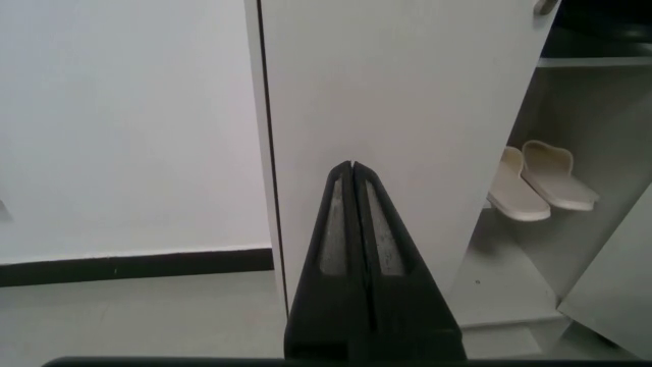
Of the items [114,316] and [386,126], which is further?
[114,316]

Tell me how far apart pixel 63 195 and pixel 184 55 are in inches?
13.27

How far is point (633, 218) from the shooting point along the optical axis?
394 mm

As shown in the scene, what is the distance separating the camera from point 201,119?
51.3 centimetres

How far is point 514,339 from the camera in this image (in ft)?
1.952

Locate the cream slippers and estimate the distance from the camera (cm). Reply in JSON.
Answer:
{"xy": [535, 182], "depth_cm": 44.5}

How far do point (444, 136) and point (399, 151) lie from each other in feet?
0.132

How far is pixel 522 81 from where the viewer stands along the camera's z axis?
0.877 feet

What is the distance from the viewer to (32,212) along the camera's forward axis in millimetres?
583

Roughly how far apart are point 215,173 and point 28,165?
0.945ft

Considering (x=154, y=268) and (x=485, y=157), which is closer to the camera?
(x=485, y=157)

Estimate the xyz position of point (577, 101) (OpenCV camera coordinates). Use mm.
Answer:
(360, -126, 479)

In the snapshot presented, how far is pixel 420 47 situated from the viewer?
24.1 cm

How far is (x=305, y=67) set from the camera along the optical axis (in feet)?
0.777

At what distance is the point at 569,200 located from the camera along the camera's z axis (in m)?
0.410

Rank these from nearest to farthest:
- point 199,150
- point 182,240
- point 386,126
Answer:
1. point 386,126
2. point 199,150
3. point 182,240

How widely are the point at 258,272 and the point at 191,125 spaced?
13.09 inches

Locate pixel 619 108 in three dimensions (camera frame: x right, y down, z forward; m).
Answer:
(0.364, -0.100, 0.415)
